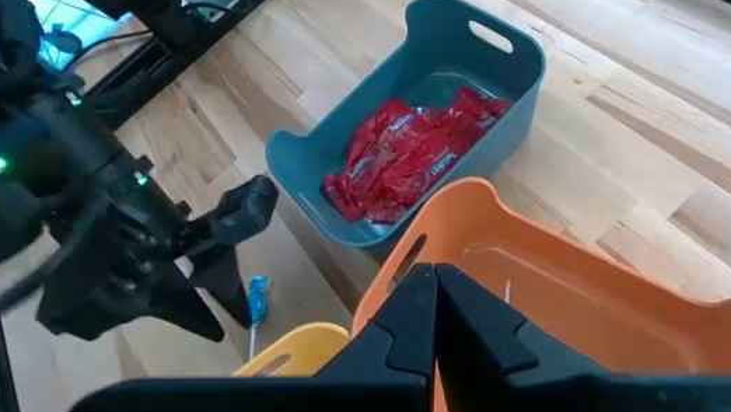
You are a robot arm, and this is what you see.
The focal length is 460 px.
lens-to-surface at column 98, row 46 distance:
678 mm
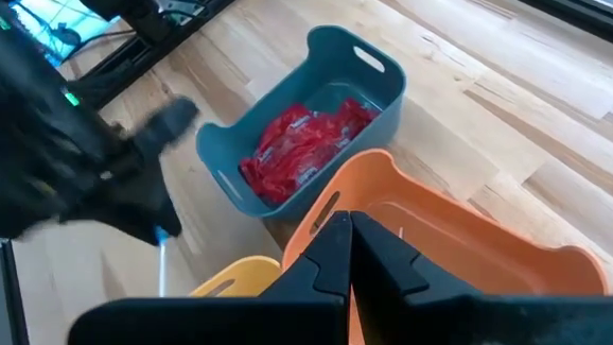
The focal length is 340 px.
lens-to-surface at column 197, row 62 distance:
545 mm
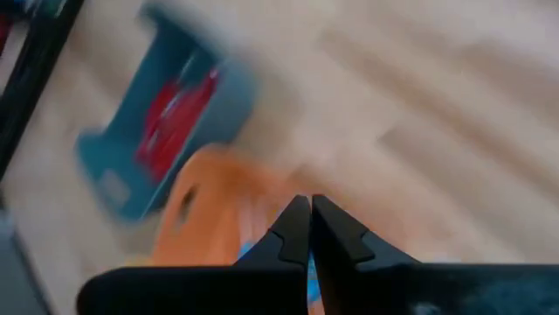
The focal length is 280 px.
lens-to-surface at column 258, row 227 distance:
303 mm
